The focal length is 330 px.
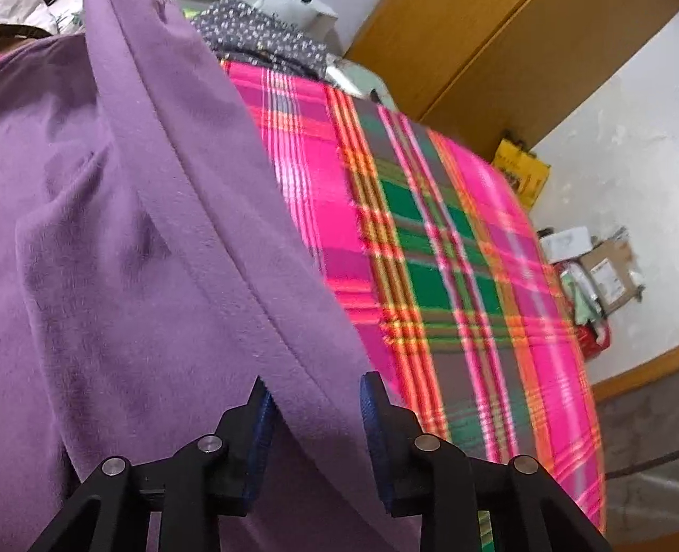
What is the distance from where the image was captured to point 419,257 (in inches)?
9.24

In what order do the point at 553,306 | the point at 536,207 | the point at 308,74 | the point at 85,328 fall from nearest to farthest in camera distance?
1. the point at 85,328
2. the point at 553,306
3. the point at 308,74
4. the point at 536,207

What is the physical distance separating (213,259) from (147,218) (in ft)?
0.205

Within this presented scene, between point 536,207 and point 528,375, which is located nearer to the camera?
point 528,375

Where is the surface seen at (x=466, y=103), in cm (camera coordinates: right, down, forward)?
(43.2, -58.4, 93.6)

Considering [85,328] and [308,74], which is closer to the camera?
[85,328]

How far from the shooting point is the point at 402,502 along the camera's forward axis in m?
0.061

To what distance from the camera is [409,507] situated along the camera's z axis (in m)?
0.062

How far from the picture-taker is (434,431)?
0.552 ft

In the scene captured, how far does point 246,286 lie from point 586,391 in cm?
40.4

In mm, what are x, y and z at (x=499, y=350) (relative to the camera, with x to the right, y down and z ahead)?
(129, 57, 235)

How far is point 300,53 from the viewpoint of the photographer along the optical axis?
46.1cm

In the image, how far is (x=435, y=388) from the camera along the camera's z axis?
7.25 inches

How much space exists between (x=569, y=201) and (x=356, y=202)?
1197 mm

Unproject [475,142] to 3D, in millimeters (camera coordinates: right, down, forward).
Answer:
(523, -515, 1111)

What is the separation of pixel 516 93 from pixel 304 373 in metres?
1.218

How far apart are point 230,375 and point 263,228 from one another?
0.200 ft

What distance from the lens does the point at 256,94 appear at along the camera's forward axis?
0.246 meters

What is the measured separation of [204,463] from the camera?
6.2cm

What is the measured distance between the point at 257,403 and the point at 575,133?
4.770 ft

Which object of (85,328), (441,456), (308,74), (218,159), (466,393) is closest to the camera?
(441,456)

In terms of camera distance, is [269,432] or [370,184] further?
[370,184]

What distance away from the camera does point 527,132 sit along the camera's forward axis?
1073 millimetres
